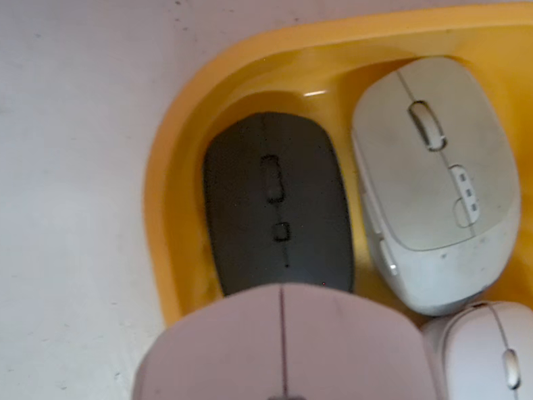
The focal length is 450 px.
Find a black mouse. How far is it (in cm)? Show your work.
Location: (273, 183)
Endpoints: (205, 211), (345, 198)
Span in pixels = sqrt((345 - 205)^2 + (211 - 198)^2) = 141 px
True span ≈ 5.6 cm
Distance from the camera = focal length * true span / span in pixels = 450 * 5.6 / 141 = 17.9 cm
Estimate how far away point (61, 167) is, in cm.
18.6
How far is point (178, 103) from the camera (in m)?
0.126
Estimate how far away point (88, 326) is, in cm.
20.7
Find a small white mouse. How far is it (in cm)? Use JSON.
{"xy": [490, 344], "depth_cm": 18.9}
